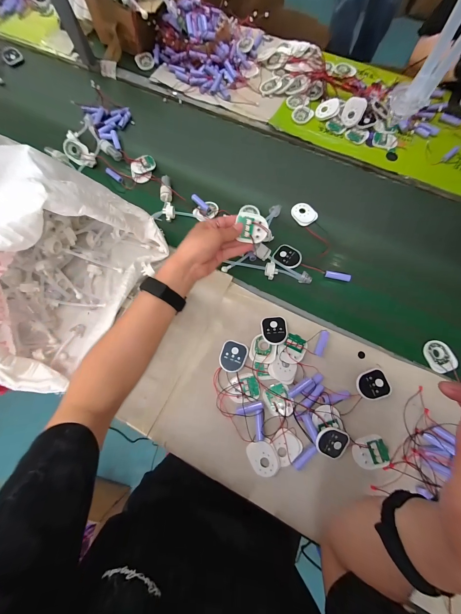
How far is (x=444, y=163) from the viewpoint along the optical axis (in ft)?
1.94

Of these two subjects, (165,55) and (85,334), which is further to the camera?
(165,55)

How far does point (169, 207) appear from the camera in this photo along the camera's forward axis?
0.56m

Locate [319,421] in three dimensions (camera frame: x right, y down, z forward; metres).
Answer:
(0.156, 0.200, 0.423)

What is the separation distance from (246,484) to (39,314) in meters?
0.50

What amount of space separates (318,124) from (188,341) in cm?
64.8

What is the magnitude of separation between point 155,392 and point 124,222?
1.045 ft

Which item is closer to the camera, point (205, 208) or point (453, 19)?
point (453, 19)

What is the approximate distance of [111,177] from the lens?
623 mm

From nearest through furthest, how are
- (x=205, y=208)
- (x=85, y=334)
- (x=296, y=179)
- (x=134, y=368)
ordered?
(x=134, y=368) < (x=85, y=334) < (x=205, y=208) < (x=296, y=179)

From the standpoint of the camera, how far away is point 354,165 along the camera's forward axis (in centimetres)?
62.1

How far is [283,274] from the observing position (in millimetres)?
518

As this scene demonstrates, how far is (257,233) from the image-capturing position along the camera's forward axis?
42.9 centimetres

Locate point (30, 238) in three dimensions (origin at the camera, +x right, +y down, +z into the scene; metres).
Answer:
(-0.289, -0.100, 0.352)

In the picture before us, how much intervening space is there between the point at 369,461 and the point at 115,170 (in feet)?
2.73

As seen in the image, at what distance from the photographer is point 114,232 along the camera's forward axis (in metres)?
0.53

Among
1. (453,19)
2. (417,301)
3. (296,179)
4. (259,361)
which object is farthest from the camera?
(417,301)

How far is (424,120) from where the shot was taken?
62.4cm

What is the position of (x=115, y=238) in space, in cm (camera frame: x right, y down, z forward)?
(-25.1, -14.9, 52.9)

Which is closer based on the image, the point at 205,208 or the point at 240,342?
the point at 240,342

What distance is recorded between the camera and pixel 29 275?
465 mm

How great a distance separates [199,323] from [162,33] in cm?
85.4

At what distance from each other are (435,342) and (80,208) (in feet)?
2.18
